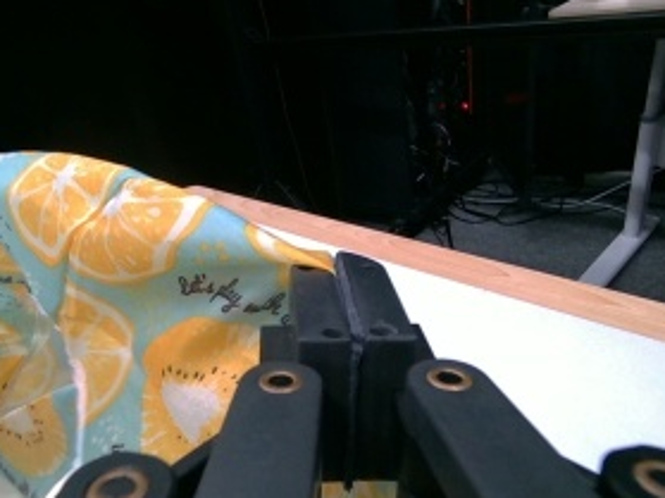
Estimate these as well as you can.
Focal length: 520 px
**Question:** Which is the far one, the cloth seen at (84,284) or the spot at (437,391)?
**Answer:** The cloth seen at (84,284).

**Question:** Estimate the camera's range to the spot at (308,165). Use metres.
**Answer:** 1.796 meters.

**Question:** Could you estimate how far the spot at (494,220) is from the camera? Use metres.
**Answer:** 1.952 meters.

